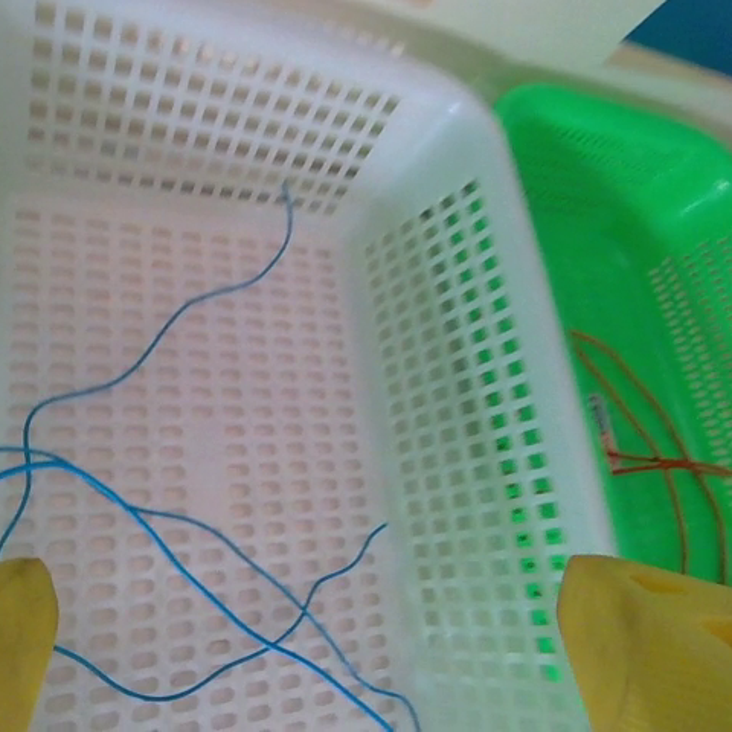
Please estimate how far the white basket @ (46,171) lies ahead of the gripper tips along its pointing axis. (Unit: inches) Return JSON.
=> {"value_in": 8.7}
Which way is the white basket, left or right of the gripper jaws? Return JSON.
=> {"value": "left"}
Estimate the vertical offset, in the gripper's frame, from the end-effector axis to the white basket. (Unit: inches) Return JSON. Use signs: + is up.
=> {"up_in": 1.3}
